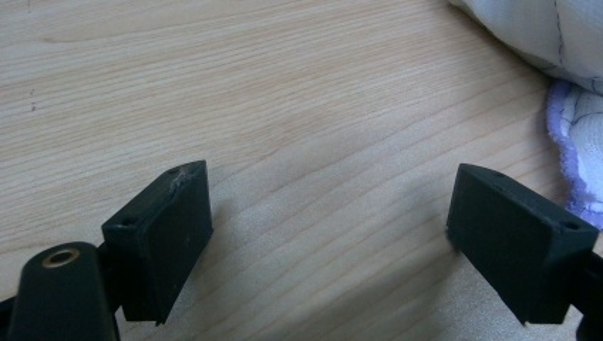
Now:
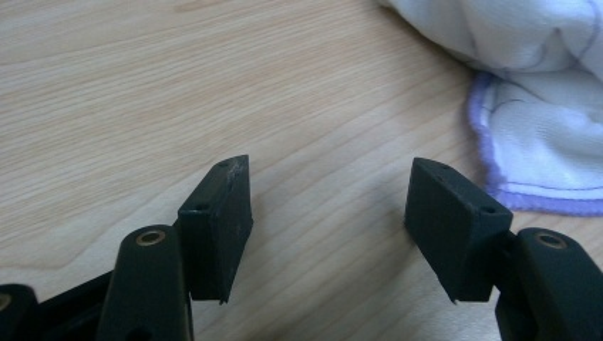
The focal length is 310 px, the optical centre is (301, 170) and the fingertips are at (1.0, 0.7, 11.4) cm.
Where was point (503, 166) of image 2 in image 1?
[588, 183]
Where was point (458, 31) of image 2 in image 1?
[545, 35]
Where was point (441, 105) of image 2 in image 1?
[514, 113]
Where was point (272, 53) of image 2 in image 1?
[335, 46]
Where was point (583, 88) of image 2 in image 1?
out of view
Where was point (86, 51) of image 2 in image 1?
[147, 33]
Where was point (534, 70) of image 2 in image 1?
out of view
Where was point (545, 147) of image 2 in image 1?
out of view
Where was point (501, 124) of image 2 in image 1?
[585, 137]
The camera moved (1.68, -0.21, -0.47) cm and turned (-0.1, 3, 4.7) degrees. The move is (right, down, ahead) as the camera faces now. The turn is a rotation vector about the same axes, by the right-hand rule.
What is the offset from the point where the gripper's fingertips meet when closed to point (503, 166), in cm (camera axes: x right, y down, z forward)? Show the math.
Same point in image 1: (588, 183)
Lens distortion: small
With the camera's turn undone = (588, 183) rotated by (0.1, -3, -4.7) degrees = (559, 160)
Shift in x = 559 − 503 = 56 px
Pixels from centre = 559 − 301 = 258 px
Depth = (focal length × move right − pixels from centre × move ahead) / shift = (310 × 1.68 − 258 × (-0.47)) / 56 = (520.8 − (-121.26)) / 56 = 642.06 / 56 = 11.5 cm
Right of the camera = (x − centre x) × depth / focal length = (503 − 301) × 11.5 / 310 = 7.5 cm
Down from the camera = (y − centre y) × depth / focal length = (166 − 170) × 11.5 / 310 = -0.1 cm
From the fingertips = (right, down, depth) − fingertips = (7.5, -0.1, 11.5) − (1.0, 0.7, 11.4) = (6.5, -0.8, 0.1) cm
Between the fingers? no
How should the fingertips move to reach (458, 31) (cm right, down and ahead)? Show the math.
Same point in image 1: (545, 35)
Lens distortion: small
With the camera's turn undone = (545, 35) rotated by (0.1, -3, -4.7) degrees = (509, 21)
Shift in x = 509 − 458 = 51 px
Pixels from centre = 509 − 301 = 208 px
Depth = (focal length × move right − pixels from centre × move ahead) / shift = (310 × 1.68 − 208 × (-0.47)) / 51 = (520.8 − (-97.76)) / 51 = 618.56 / 51 = 12.1 cm
Right of the camera = (x − centre x) × depth / focal length = (458 − 301) × 12.1 / 310 = 6.1 cm
Down from the camera = (y − centre y) × depth / focal length = (31 − 170) × 12.1 / 310 = -5.4 cm
From the fingertips = (right, down, depth) − fingertips = (6.1, -5.4, 12.1) − (1.0, 0.7, 11.4) = (5.1, -6.1, 0.7) cm
Between the fingers? no
